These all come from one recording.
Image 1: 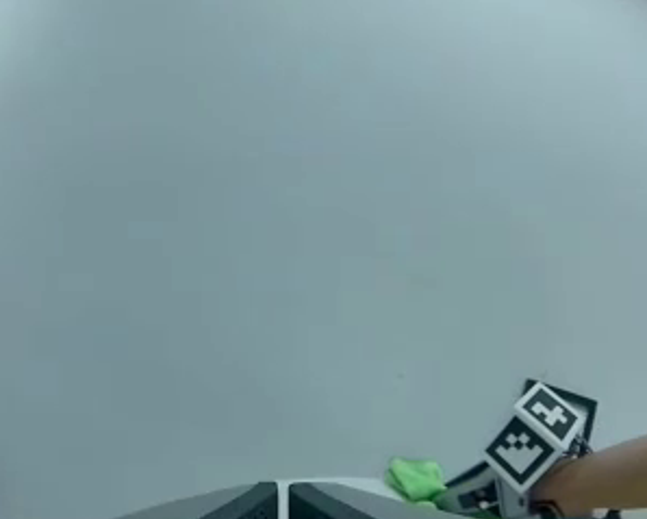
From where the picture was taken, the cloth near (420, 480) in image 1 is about 38 cm away.
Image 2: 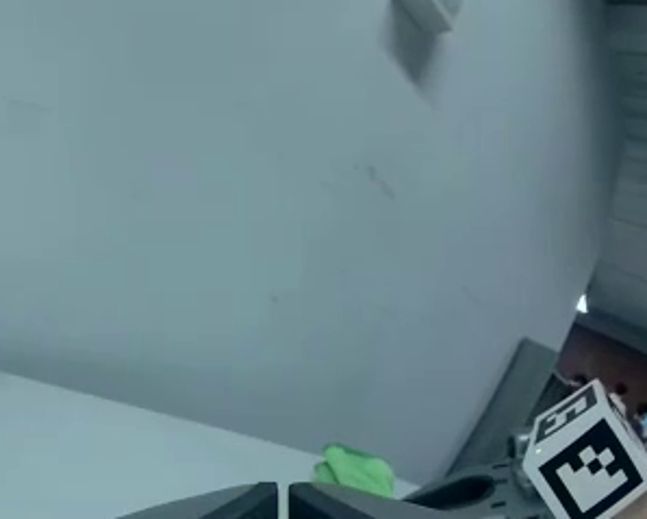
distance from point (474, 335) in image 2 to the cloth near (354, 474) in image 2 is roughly 62 cm
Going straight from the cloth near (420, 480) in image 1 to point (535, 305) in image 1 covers 35 cm.
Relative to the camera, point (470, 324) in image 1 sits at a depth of 53 cm.
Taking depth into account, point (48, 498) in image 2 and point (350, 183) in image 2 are 41 cm apart.
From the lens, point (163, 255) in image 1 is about 56 cm away.
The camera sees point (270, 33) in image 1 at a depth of 64 cm.
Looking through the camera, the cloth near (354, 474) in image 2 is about 24 cm away.
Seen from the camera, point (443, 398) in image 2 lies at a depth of 75 cm.
